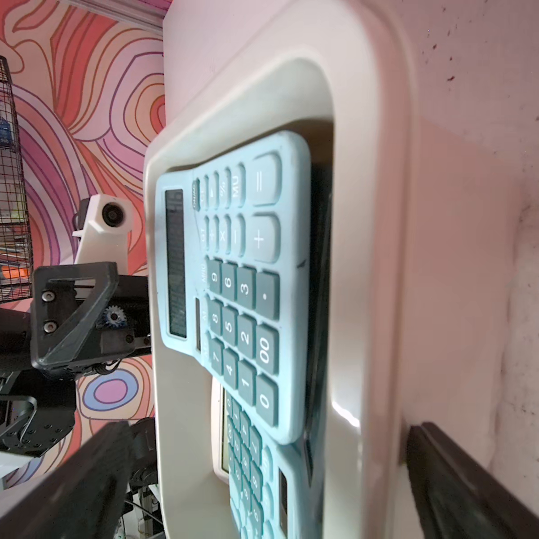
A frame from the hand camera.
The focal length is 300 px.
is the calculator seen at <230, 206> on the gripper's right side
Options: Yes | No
No
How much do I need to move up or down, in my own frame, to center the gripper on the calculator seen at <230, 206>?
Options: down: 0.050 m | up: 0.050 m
up: 0.050 m
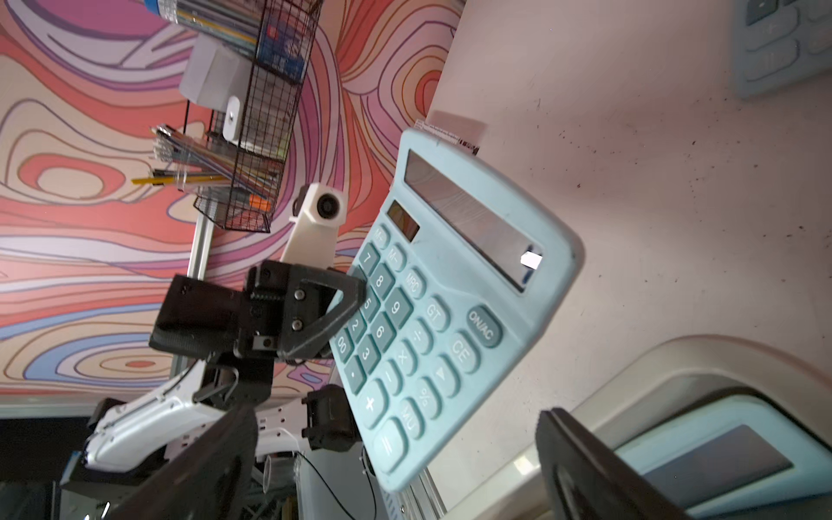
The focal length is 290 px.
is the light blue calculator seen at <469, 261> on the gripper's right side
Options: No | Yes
Yes
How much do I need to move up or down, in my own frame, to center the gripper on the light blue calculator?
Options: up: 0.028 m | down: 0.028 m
up: 0.028 m
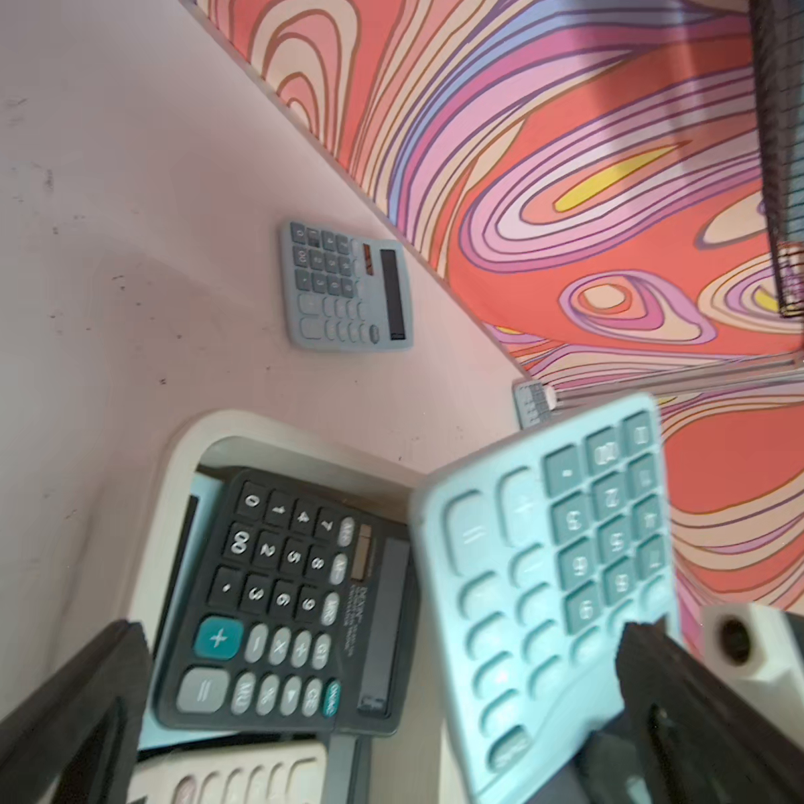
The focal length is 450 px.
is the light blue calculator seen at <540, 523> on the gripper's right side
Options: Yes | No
Yes
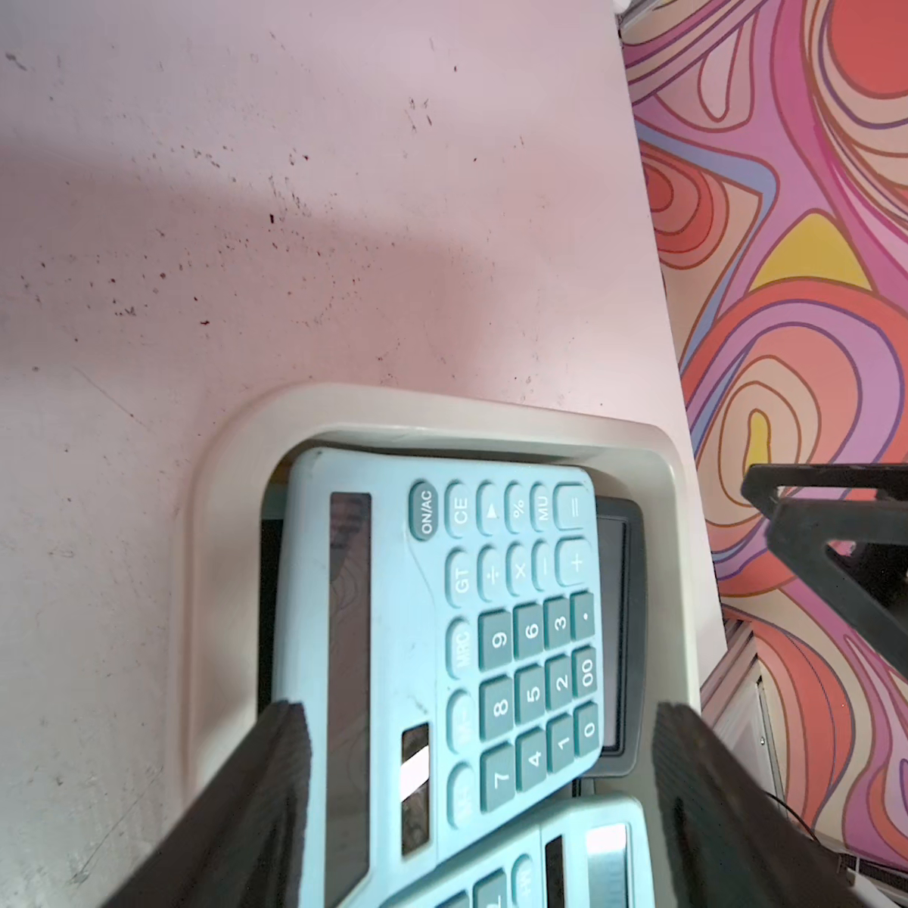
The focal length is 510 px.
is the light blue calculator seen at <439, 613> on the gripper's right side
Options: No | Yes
No
